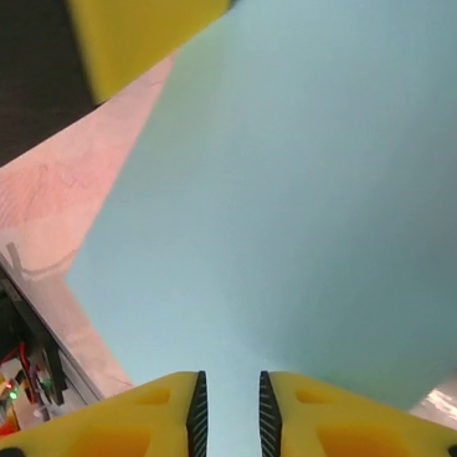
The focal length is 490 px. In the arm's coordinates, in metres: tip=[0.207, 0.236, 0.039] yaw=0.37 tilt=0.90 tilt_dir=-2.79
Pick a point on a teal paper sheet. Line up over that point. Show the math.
Teal paper sheet: pixel (364, 160)
Spot straight below the gripper: (344, 326)
Offset right in the image ≈ 0.002 m
Offset up in the image ≈ 0.040 m
Image right, in the arm's axes = (cos(yaw), sin(yaw)) = (cos(0.37), sin(0.37)) = (0.932, 0.362)
Image up, in the arm's axes = (-sin(yaw), cos(yaw)) = (-0.362, 0.932)
Move = offset right * image right + offset up * image up = 0.002 * (0.932, 0.362) + 0.040 * (-0.362, 0.932) = (-0.013, 0.038) m
New position = tip + move = (0.207, 0.236) + (-0.013, 0.038) = (0.194, 0.274) m
Distance to move = sqrt((-0.013)^2 + 0.038^2) = 0.040 m
Lined up already (within 0.02 m)? 0.040 >= 0.02, so no
